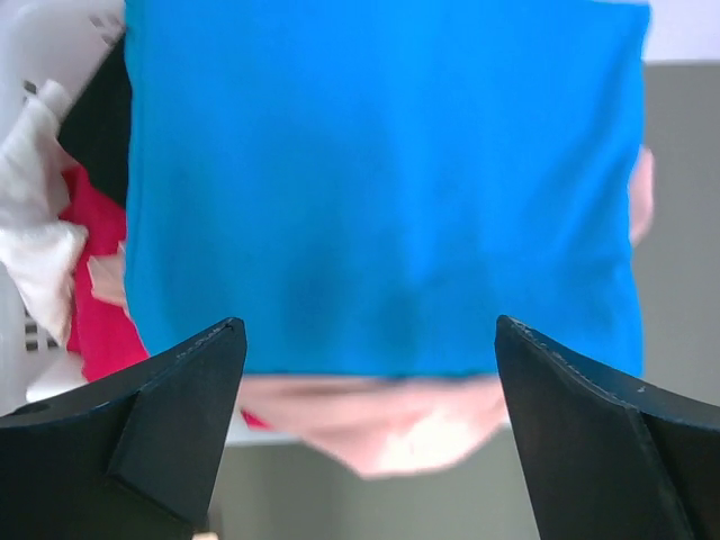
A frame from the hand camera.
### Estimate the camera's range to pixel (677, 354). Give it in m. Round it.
0.37 metres

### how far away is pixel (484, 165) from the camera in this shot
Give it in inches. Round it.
8 inches

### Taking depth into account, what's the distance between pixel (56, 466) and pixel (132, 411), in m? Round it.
0.02 metres

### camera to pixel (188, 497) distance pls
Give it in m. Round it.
0.10 metres

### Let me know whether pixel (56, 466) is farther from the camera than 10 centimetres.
nope

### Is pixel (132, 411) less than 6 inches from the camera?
yep

